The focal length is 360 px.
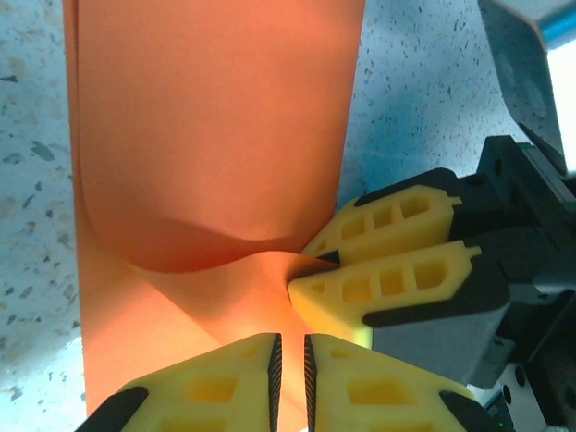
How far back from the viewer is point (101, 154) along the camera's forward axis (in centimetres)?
9.1

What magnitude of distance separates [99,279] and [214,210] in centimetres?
3.9

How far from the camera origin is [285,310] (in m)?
0.140

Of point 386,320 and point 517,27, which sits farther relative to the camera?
point 386,320

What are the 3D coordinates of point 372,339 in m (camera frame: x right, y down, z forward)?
(0.025, 0.037, 0.107)

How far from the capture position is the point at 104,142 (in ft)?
0.299

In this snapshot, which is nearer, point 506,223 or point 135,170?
point 135,170

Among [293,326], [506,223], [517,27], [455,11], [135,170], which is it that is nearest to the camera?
[517,27]

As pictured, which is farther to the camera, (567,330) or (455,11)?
(455,11)

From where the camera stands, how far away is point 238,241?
0.124 meters

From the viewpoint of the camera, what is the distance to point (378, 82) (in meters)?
0.155

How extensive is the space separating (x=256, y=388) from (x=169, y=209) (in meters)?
0.062

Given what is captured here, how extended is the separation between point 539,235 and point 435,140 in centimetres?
10.6

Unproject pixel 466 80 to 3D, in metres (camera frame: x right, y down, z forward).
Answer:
(0.102, -0.078, 0.205)

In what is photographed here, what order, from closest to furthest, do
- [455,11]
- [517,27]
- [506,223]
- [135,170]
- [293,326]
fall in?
[517,27] < [135,170] < [506,223] < [293,326] < [455,11]

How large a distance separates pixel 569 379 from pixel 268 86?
124 millimetres

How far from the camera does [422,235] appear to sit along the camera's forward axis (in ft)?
0.404

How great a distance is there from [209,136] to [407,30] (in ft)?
0.361

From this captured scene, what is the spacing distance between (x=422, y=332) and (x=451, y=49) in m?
0.156

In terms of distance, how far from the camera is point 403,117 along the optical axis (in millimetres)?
173

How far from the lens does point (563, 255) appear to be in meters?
0.094

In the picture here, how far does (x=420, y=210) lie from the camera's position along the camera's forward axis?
0.428 feet

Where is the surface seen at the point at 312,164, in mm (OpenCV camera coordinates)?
(10, -20, 139)
